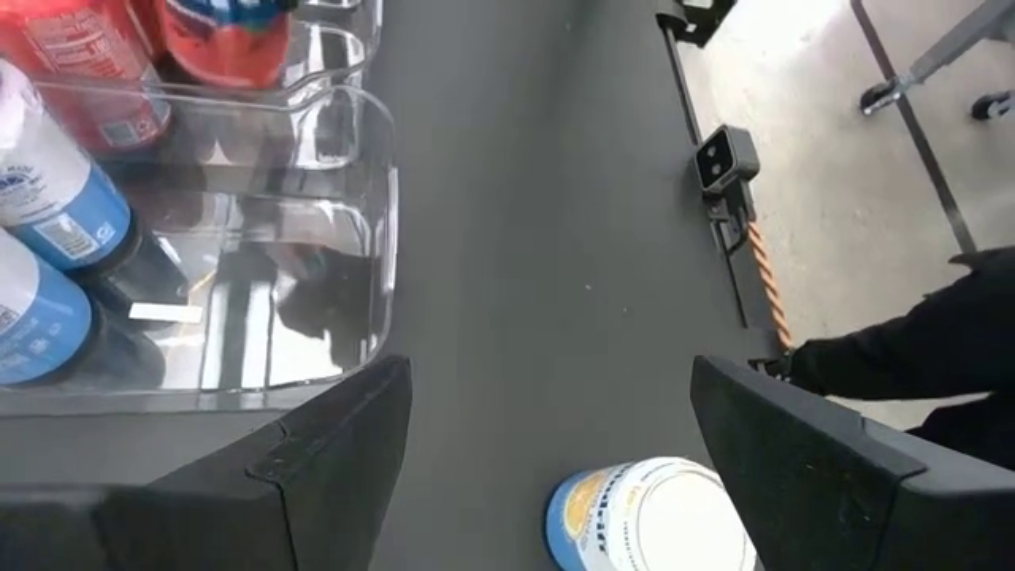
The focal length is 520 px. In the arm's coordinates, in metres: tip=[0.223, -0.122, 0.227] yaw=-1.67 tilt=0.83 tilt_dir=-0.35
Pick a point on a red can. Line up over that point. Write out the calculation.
Red can: pixel (65, 37)
Spot straight below the gripper: (432, 482)
Offset right in the picture ~ -0.214 m
Offset up in the picture ~ 0.204 m
Picture right, in the arm's axes = (cos(yaw), sin(yaw)) = (cos(-1.67), sin(-1.67)) = (-0.099, -0.995)
Picture up, in the arm's axes = (-sin(yaw), cos(yaw)) = (0.995, -0.099)
Move = offset right * picture right + offset up * picture up = -0.214 * (-0.099, -0.995) + 0.204 * (0.995, -0.099) = (0.224, 0.193) m
New position = tip + move = (0.223, -0.122) + (0.224, 0.193) = (0.447, 0.071) m
Distance to move = sqrt(0.224**2 + 0.193**2) = 0.296 m
Lined up already (within 0.02 m)? 0.296 >= 0.02, so no
